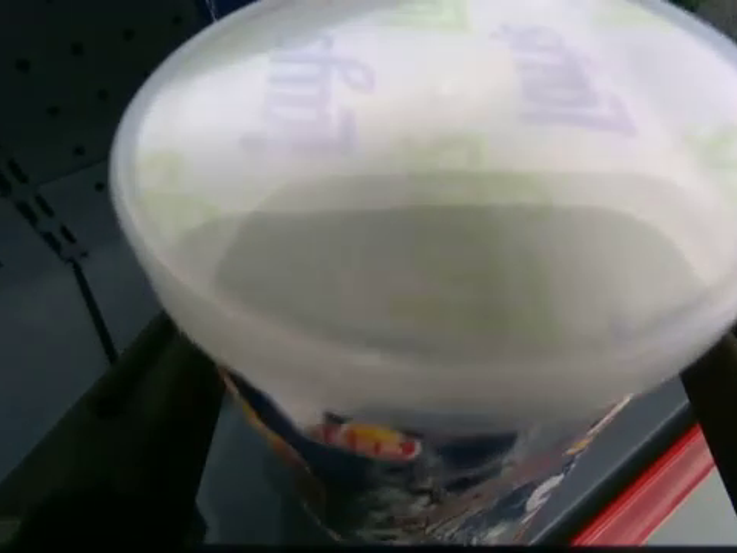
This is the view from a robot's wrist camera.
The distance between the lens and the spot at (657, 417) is 23.2 centimetres.
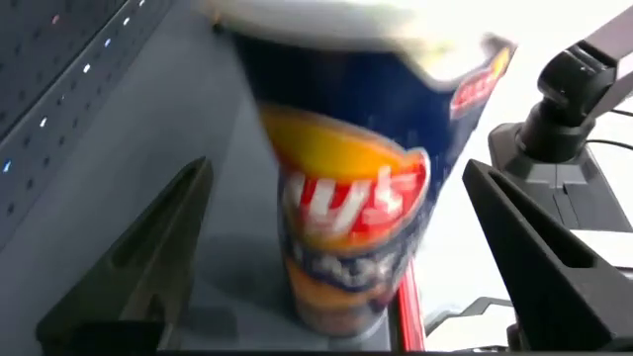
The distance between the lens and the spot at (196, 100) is 35.1 centimetres.
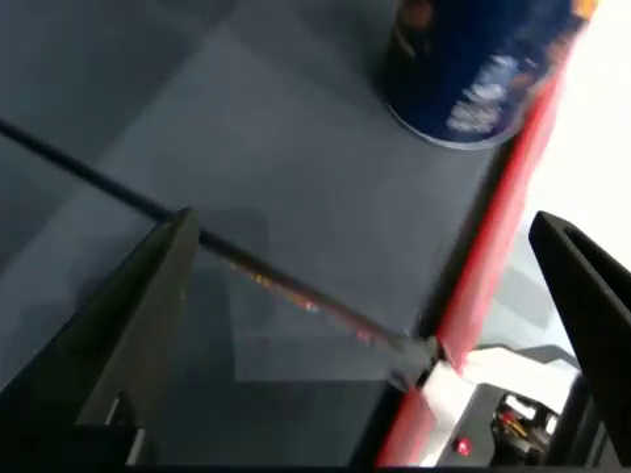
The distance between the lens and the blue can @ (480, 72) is 14.9 centimetres.
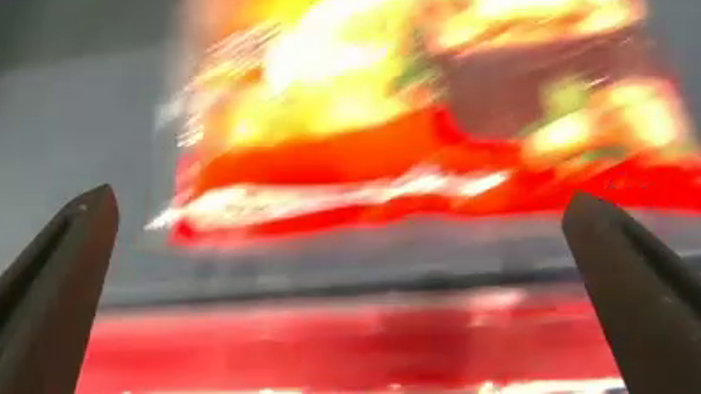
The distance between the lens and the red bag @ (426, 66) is 16.2 centimetres.
